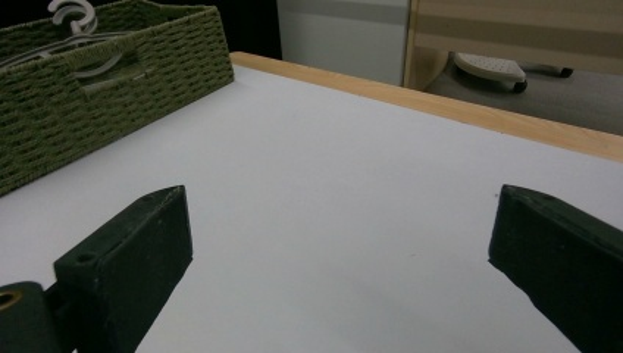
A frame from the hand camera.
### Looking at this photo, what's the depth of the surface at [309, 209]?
12.4 in

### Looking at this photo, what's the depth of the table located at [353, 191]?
12.9 in

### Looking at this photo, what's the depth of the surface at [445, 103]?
18.8 in

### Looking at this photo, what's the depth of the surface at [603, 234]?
2.5 in

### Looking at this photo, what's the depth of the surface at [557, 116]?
56.9 in

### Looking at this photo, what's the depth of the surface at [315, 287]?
9.8 in

